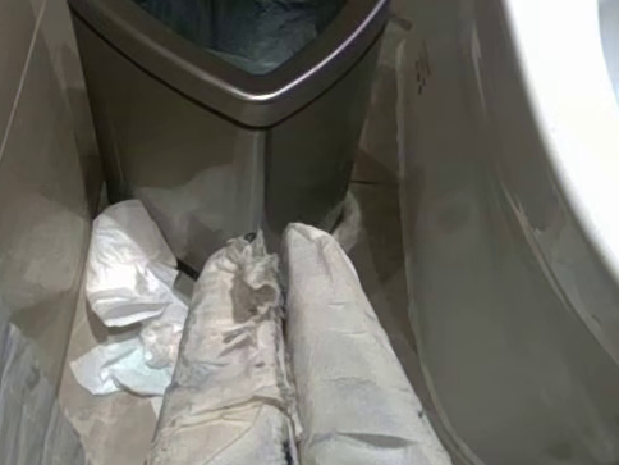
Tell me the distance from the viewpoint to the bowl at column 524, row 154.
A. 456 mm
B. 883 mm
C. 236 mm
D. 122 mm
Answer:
A.
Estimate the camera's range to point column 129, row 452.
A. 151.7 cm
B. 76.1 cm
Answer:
B.
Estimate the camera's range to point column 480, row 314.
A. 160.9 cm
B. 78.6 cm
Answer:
B.
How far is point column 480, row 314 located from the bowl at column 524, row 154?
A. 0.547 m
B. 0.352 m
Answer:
B.
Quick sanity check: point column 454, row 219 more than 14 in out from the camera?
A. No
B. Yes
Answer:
B.
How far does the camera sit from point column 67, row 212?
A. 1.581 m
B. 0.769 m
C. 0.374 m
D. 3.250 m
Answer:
B.
